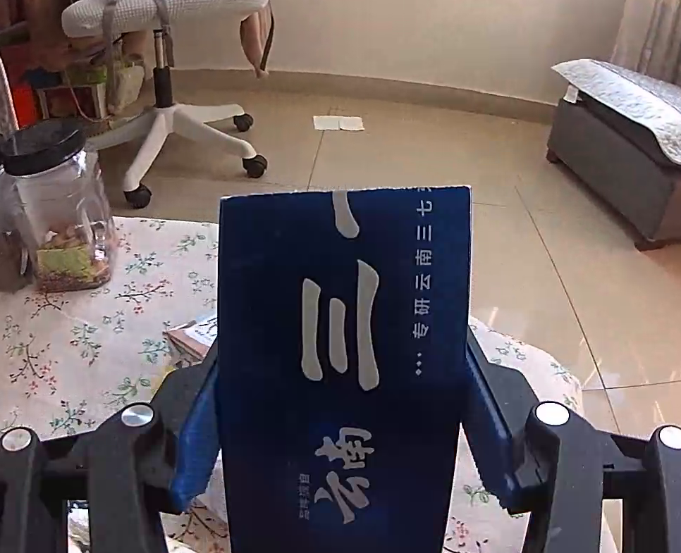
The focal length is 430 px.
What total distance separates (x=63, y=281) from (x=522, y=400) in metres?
0.451

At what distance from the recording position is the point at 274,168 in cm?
115.8

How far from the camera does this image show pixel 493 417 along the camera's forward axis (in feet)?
0.260

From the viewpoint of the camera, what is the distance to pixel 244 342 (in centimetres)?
9.5

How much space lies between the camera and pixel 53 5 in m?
0.791

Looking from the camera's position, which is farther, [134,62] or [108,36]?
[134,62]

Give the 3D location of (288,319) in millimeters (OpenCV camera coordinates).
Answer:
(-11, 9, 94)

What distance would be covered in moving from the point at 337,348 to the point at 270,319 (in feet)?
0.052

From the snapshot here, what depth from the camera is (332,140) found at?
132.5 cm

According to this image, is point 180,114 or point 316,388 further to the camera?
point 180,114

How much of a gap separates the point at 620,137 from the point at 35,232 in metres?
1.280

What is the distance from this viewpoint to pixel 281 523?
9.5 centimetres

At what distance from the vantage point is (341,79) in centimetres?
161.1

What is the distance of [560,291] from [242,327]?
0.898 metres

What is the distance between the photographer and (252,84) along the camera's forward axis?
5.360 feet

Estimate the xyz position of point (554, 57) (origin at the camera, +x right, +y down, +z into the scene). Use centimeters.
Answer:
(88.7, -87.8, 146.4)

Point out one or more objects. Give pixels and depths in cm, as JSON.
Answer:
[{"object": "flower-cloth bench", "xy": [1, 363], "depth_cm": 31.5}]

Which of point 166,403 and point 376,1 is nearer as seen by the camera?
point 166,403
